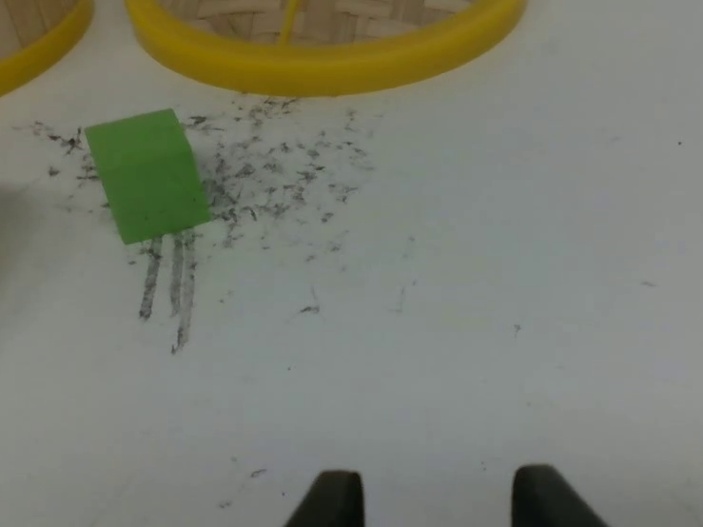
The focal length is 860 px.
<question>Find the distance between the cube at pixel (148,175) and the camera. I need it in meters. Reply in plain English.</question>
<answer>About 0.332 metres from the camera.</answer>
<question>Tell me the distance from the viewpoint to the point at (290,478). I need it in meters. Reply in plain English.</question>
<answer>Somewhere near 0.254 metres.</answer>
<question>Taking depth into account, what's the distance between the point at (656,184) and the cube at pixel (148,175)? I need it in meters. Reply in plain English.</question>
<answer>I'd say 0.202 metres.</answer>
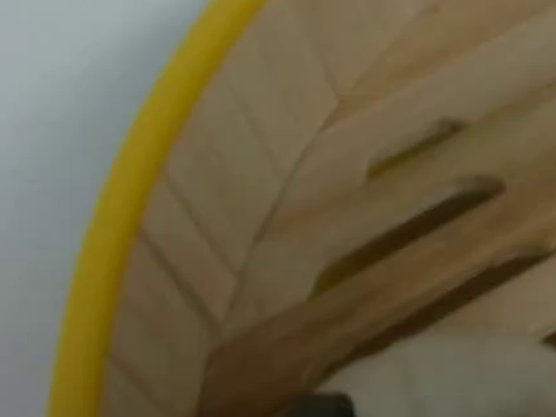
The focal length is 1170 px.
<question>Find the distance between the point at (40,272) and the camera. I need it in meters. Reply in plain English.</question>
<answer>About 0.250 metres from the camera.</answer>
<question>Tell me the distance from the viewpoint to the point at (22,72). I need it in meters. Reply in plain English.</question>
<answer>Somewhere near 0.284 metres.</answer>
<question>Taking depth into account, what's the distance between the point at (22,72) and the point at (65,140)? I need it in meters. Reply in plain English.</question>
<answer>I'd say 0.026 metres.</answer>
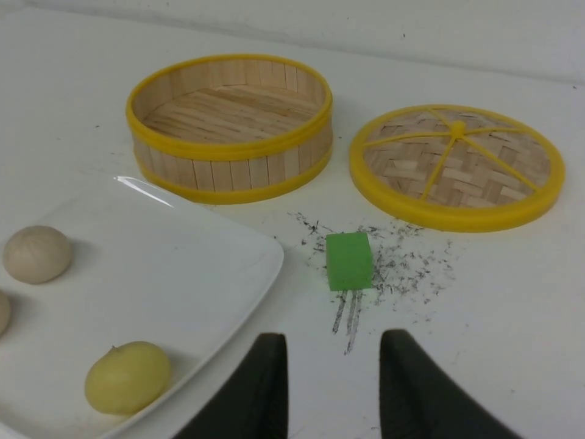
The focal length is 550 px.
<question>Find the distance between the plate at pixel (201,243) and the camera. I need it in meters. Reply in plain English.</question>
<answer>About 0.503 metres from the camera.</answer>
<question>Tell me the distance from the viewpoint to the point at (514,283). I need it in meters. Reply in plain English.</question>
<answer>Somewhere near 0.460 metres.</answer>
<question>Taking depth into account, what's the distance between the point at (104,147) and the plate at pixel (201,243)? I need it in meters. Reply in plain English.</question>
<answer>I'd say 0.222 metres.</answer>
